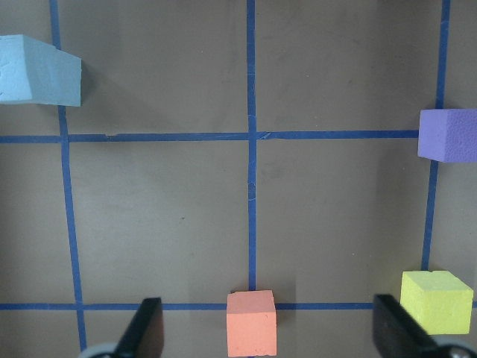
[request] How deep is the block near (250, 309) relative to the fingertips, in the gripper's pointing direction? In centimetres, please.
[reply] 26.0
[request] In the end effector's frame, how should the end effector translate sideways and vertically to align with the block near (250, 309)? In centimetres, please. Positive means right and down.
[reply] 0.1, 13.5
